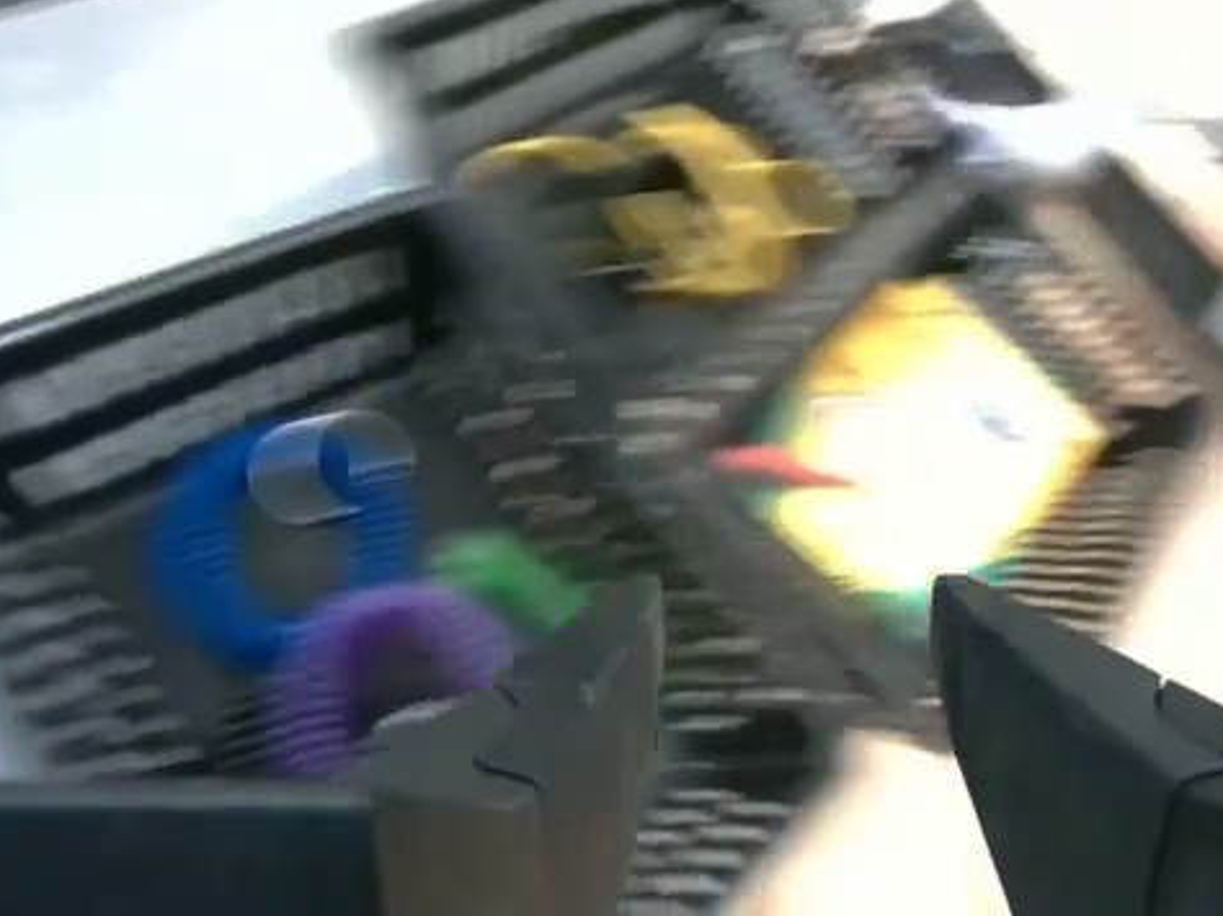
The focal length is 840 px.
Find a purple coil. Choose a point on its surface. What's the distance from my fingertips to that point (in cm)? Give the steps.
Where the fingertips would meet: at (804, 606), depth ≈ 11.0 cm
Purple coil: at (424, 615), depth ≈ 18.0 cm
Forward = object depth - fingertip depth = 18.0 - 11.0 = 7.0 cm
Right of the fingertips ≈ -7.5 cm
Down from the fingertips ≈ 1.4 cm
Total distance = √(forward² + right² + down²) = √(7.0² + (-7.5)² + 1.4²) = 10.4 cm
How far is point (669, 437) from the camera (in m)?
0.178
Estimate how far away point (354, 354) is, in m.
0.200
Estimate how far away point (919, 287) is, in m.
0.242
